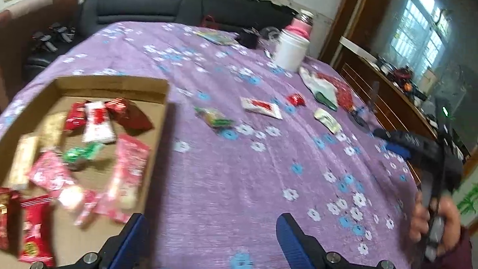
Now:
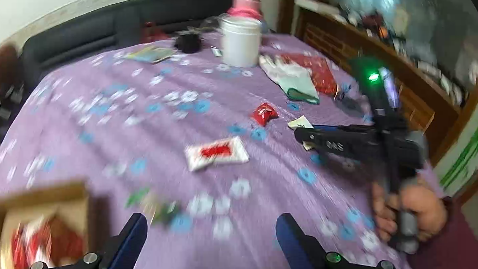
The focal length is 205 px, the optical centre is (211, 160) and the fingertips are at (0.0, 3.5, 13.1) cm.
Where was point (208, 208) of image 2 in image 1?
[250, 133]
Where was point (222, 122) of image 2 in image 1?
[266, 94]
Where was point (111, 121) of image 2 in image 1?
[183, 66]
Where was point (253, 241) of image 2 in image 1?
[278, 162]
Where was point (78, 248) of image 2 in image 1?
[149, 127]
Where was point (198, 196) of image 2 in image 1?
[244, 125]
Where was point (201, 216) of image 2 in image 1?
[244, 135]
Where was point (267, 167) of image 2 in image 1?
[293, 127]
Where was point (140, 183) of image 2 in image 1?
[203, 104]
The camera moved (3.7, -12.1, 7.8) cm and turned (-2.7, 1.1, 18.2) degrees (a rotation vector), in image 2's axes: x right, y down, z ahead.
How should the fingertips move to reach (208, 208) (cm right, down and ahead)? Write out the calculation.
Same point in image 1: (250, 133)
Lens distortion: small
Without the rotation = (250, 133) rotated by (2.7, -1.1, -18.2) degrees = (234, 113)
Shift in y = 113 - 208 = -95 px
Pixels from centre = 113 - 160 = -47 px
Depth = (focal length × move down - pixels from centre × move ahead) / shift = (205 × (-12.1) - (-47) × 7.8) / (-95) = (-2480.5 - (-366.6)) / (-95) = -2113.9 / (-95) = 22.3 cm
Right of the camera = (x - centre x) × depth / focal length = (208 - 211) × 22.3 / 205 = -0.3 cm
Down from the camera = (y - centre y) × depth / focal length = (208 - 160) × 22.3 / 205 = 5.2 cm
Offset = (right, down, depth) - fingertips = (-0.3, 5.2, 22.3) - (0.0, 3.5, 13.1) = (-0.3, 1.7, 9.2) cm
Between the fingers? no
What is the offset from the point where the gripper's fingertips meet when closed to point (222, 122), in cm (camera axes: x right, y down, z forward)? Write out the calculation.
Same point in image 1: (266, 94)
Lens distortion: too large to triangulate
Estimated depth ≈ 29.8 cm
Right of the camera = (x - centre x) × depth / focal length = (222 - 211) × 29.8 / 205 = 1.6 cm
Down from the camera = (y - centre y) × depth / focal length = (122 - 160) × 29.8 / 205 = -5.5 cm
Offset = (right, down, depth) - fingertips = (1.6, -5.5, 29.8) - (0.0, 3.5, 13.1) = (1.6, -9.0, 16.7) cm
Between the fingers? no
